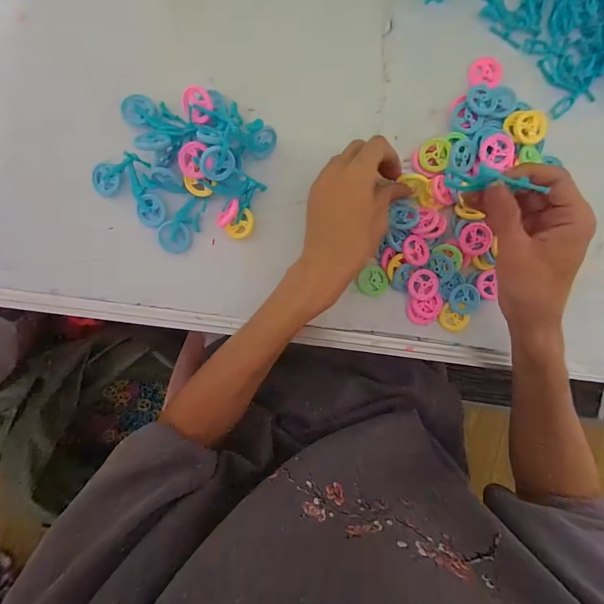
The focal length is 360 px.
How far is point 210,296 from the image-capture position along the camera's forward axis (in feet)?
1.149

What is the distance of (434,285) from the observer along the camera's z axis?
34.1 centimetres

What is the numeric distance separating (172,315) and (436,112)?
0.323m

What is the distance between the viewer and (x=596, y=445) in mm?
912

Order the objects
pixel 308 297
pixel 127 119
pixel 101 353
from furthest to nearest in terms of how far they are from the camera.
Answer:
pixel 101 353 > pixel 127 119 > pixel 308 297

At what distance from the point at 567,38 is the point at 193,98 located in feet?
1.157

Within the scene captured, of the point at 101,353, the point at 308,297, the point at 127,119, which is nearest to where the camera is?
the point at 308,297

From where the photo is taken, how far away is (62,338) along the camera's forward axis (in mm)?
607

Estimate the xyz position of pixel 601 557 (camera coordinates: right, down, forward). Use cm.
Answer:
(23.5, 20.0, 28.0)

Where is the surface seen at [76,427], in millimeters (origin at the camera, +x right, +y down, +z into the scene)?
(-386, 216, 612)

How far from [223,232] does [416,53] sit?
0.250 m

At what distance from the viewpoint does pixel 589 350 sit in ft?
1.235

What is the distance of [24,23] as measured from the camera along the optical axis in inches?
12.76

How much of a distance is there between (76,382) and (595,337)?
73.4 cm

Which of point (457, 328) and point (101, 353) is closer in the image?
point (457, 328)

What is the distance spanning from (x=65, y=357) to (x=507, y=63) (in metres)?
0.735

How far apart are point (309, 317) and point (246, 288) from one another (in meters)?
0.088

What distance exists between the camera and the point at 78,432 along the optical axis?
2.013 feet

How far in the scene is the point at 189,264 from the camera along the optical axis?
34.3 centimetres

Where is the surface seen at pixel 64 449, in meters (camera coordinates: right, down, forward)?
(-0.403, 0.249, 0.605)

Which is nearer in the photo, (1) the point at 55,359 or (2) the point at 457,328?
(2) the point at 457,328

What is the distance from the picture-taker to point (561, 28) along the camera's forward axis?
0.335 metres
